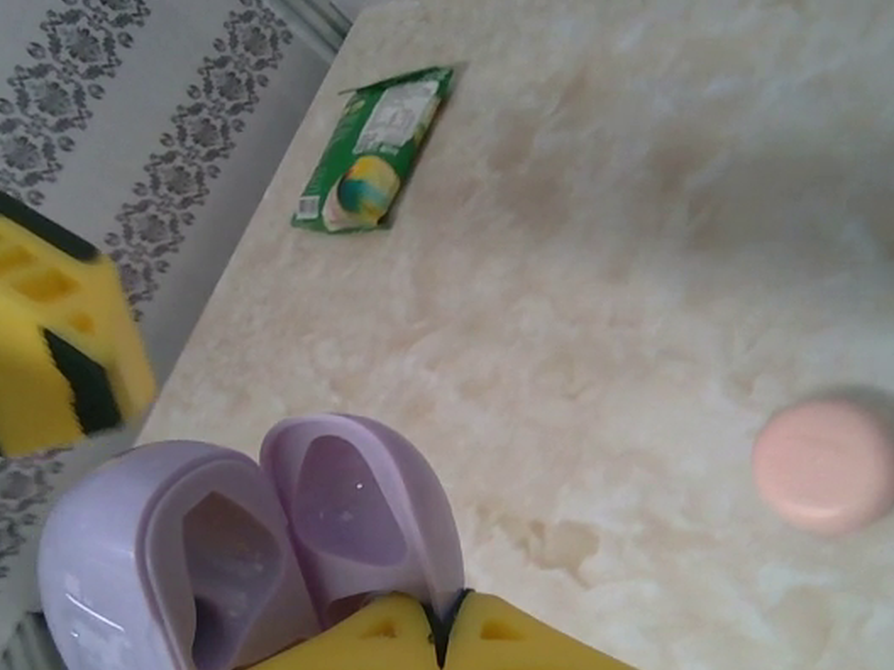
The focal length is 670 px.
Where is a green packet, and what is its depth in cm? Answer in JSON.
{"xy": [375, 146], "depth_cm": 53.5}
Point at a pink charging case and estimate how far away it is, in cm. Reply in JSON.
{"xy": [197, 565], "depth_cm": 8.2}
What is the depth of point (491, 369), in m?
0.389
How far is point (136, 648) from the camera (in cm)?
7.4
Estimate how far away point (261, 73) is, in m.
0.743
